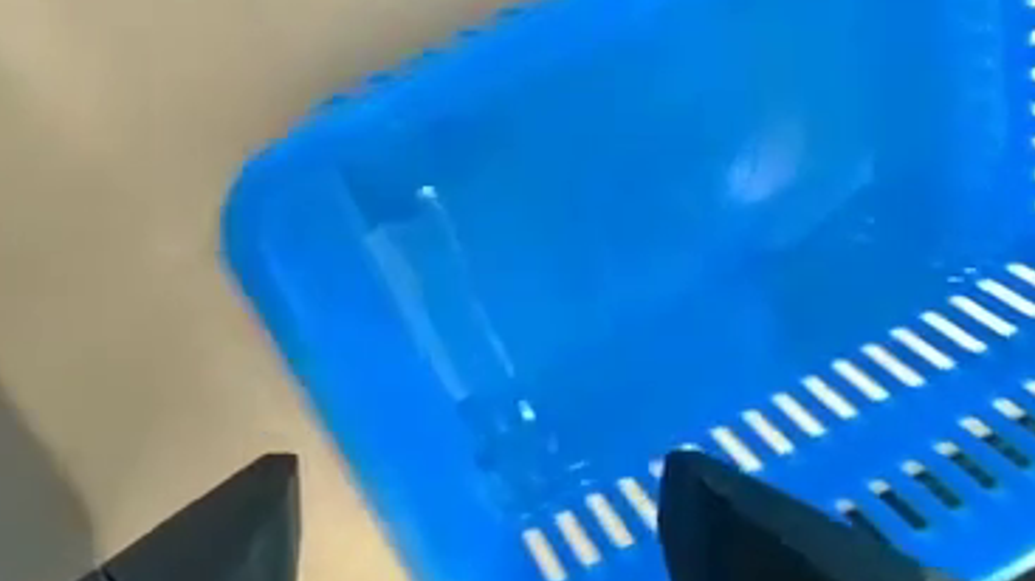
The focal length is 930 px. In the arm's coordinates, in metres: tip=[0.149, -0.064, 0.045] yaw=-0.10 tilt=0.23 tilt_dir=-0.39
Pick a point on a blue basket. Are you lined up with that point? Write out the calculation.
Blue basket: at (875, 294)
Going straight down, the gripper lands at: (410, 327)
Error right in the picture ≈ 0.099 m
Error up in the picture ≈ -0.004 m
Picture right, in the arm's axes = (cos(yaw), sin(yaw)) = (cos(-0.10), sin(-0.10)) = (0.995, -0.100)
Picture up, in the arm's axes = (-sin(yaw), cos(yaw)) = (0.100, 0.995)
Move = error right × picture right + error up × picture up = 0.099 × (0.995, -0.100) + (-0.004) × (0.100, 0.995) = (0.098, -0.014) m
Goal = tip + move = (0.149, -0.064) + (0.098, -0.014) = (0.247, -0.078) m
Distance to move = √(0.098² + (-0.014)²) = 0.099 m
Lined up (within 0.02 m)? 0.099 ≥ 0.02, so no
